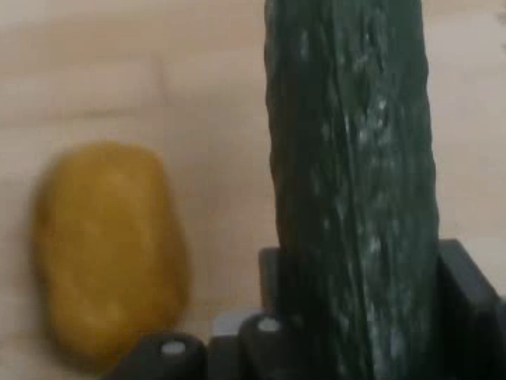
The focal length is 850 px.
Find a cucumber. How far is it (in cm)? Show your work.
Pixel: (353, 169)
Opposite edges: (272, 143), (430, 129)
Size in pixels = sqrt((430 - 272)^2 + (143 - 129)^2) = 159 px
Actual size: about 3.2 cm
Distance = focal length * actual size / size in pixels = 850 * 3.2 / 159 = 17.1 cm
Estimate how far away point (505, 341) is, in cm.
12.5
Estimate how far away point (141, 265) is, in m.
0.320
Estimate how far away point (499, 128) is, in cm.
36.3
